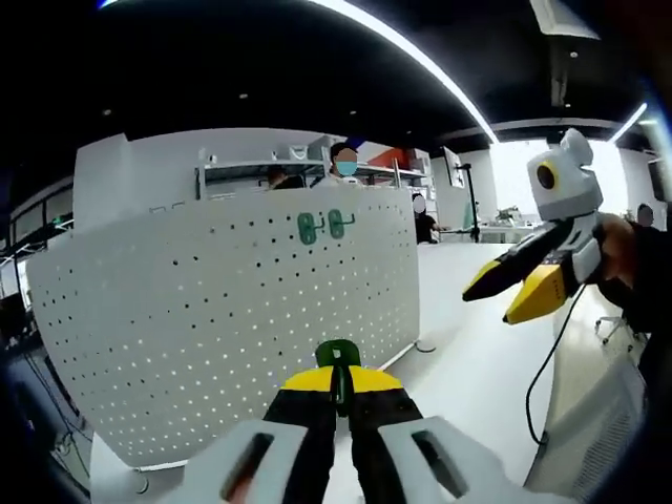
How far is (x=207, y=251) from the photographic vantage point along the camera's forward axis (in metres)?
0.226

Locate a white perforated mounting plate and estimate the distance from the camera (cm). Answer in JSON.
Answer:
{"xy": [231, 305], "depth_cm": 24.7}

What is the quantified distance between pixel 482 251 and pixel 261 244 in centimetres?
153.6

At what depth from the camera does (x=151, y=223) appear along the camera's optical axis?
0.591 feet

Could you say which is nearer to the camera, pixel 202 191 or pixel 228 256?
pixel 228 256

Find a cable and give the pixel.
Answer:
(542,368)

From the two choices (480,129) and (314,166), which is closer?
(314,166)

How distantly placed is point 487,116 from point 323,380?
487.3 centimetres

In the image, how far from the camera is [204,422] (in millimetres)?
214

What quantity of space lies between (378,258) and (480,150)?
5559 mm

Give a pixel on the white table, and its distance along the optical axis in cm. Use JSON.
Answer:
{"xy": [473, 347], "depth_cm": 43.0}

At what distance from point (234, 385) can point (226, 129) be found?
3.108 meters

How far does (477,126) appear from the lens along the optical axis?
332.6 cm

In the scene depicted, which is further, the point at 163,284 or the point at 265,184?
the point at 265,184

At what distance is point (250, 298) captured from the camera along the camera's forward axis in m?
0.262

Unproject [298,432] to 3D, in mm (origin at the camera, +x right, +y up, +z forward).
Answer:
(-12, -51, 51)

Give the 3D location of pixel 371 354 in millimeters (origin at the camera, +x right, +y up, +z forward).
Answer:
(66, -184, 410)

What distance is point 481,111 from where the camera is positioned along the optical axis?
2.707 meters

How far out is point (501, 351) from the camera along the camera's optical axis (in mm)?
377

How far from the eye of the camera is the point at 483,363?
363 mm
